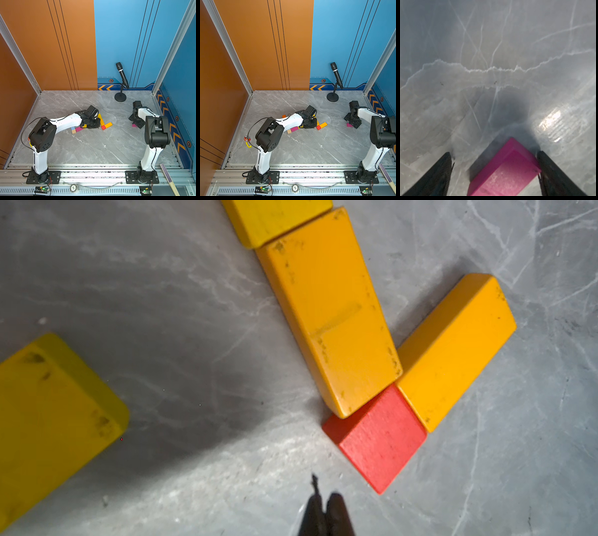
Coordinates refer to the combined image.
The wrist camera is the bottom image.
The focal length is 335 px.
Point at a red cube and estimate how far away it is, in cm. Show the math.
Location: (377, 438)
Edge pixels: (350, 460), (412, 408)
Apparent size = sqrt((412 - 350)^2 + (460 - 408)^2) = 81 px
Real size: about 3.0 cm
Distance = focal length * real size / apparent size = 335 * 3.0 / 81 = 12.4 cm
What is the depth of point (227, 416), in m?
0.11
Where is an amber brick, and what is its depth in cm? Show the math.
Location: (329, 309)
Edge pixels: (299, 227), (375, 394)
Apparent size = sqrt((375 - 299)^2 + (394 - 227)^2) = 183 px
Real size: about 6.1 cm
Distance = focal length * real size / apparent size = 335 * 6.1 / 183 = 11.2 cm
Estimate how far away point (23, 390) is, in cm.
7.7
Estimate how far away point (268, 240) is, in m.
0.10
